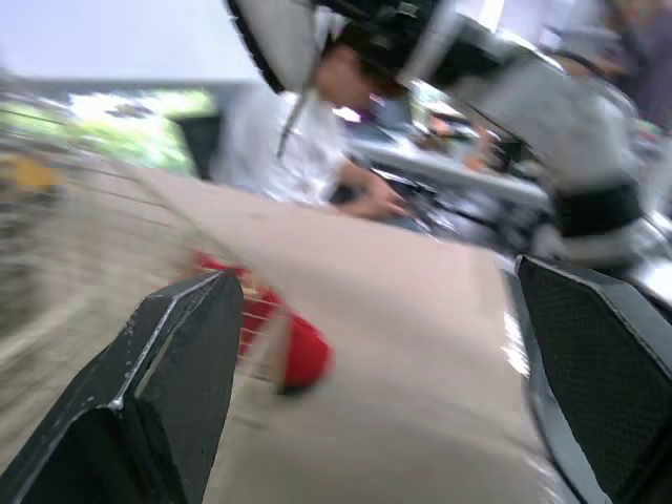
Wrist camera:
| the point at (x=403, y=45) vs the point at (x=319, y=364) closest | the point at (x=403, y=45) |
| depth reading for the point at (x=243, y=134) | 92.2 centimeters |
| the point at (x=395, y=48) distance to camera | 25.9 centimeters |
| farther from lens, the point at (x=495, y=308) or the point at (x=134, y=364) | the point at (x=495, y=308) |
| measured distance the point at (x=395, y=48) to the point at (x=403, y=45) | 0.6 centimeters |
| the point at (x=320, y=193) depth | 98.7 centimeters |
